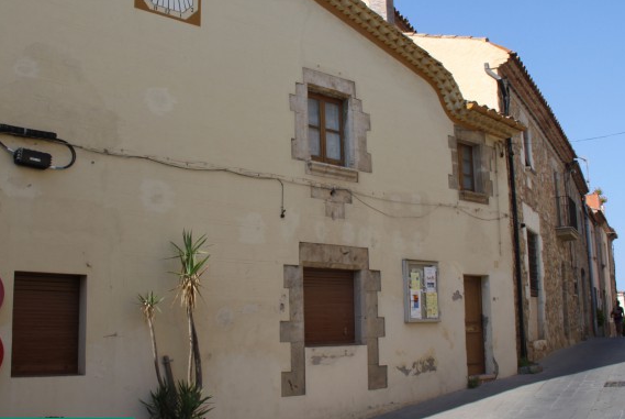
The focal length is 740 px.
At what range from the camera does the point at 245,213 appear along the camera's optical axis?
367 inches

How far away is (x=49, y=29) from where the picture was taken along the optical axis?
800cm

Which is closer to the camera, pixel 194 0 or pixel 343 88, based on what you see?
pixel 194 0

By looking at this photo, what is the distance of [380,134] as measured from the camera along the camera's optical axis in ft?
37.7

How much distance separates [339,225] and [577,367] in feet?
20.5

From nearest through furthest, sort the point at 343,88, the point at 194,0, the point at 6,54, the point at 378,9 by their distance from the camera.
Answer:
the point at 6,54, the point at 194,0, the point at 343,88, the point at 378,9

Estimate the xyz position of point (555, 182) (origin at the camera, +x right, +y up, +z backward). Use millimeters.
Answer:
(6815, 773, -20720)

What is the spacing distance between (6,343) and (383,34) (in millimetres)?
7347

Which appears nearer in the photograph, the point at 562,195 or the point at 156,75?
the point at 156,75

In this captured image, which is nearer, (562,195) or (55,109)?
(55,109)

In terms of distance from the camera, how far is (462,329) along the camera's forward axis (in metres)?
12.3

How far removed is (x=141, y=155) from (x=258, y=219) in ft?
5.92

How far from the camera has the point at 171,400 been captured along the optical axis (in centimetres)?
783

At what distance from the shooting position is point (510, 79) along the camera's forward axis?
1578cm

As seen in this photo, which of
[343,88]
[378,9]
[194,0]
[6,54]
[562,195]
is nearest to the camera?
[6,54]

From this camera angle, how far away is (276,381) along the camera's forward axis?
30.5ft

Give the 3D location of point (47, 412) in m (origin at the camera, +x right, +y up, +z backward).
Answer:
(-2.58, -1.98, -7.27)

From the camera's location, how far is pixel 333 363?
9.98 metres

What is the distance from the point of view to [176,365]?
8.35m

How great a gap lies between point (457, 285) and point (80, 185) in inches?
267

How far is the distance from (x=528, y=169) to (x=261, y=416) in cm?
983

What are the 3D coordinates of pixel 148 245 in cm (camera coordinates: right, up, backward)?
(-184, -41, -833)

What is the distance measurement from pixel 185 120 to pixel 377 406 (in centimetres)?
482
